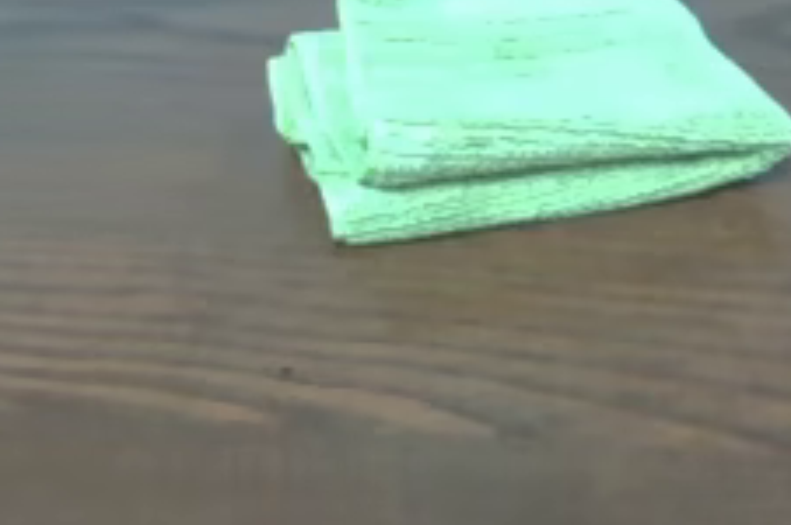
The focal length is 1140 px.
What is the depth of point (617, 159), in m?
0.373
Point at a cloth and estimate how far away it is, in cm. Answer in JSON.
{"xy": [512, 96], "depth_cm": 37.3}
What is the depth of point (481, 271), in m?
0.365
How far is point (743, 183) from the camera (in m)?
0.396
